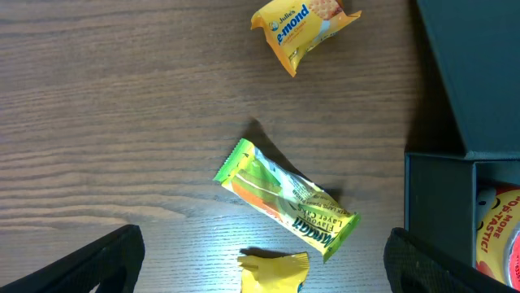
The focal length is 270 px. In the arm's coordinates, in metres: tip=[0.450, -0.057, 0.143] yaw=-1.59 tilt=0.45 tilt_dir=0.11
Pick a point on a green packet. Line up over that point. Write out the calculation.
Green packet: pixel (280, 194)
Going straight down, the gripper lands at: (270, 186)
Offset right in the picture ≈ 0.009 m
Offset up in the picture ≈ -0.007 m
Picture right, in the arm's axes = (cos(yaw), sin(yaw)) = (cos(-1.59), sin(-1.59)) = (-0.019, -1.000)
Picture up, in the arm's axes = (-sin(yaw), cos(yaw)) = (1.000, -0.019)
Move = offset right × picture right + offset up × picture up = 0.009 × (-0.019, -1.000) + (-0.007) × (1.000, -0.019) = (-0.007, -0.009) m
New position = tip + move = (0.450, -0.057) + (-0.007, -0.009) = (0.443, -0.066) m
Length of the move = √((-0.007)² + (-0.009)²) = 0.011 m
Lined up already (within 0.02 m)? 0.011 < 0.02, so yes
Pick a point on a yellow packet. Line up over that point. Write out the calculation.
Yellow packet: pixel (271, 275)
Going straight down, the gripper lands at: (270, 186)
Offset right in the picture ≈ 0.003 m
Offset up in the picture ≈ -0.079 m
Picture right, in the arm's axes = (cos(yaw), sin(yaw)) = (cos(-1.59), sin(-1.59)) = (-0.019, -1.000)
Picture up, in the arm's axes = (-sin(yaw), cos(yaw)) = (1.000, -0.019)
Move = offset right × picture right + offset up × picture up = 0.003 × (-0.019, -1.000) + (-0.079) × (1.000, -0.019) = (-0.079, -0.001) m
New position = tip + move = (0.450, -0.057) + (-0.079, -0.001) = (0.371, -0.058) m
Length of the move = √((-0.079)² + (-0.001)²) = 0.079 m
Lined up already (within 0.02 m)? 0.079 ≥ 0.02, so no
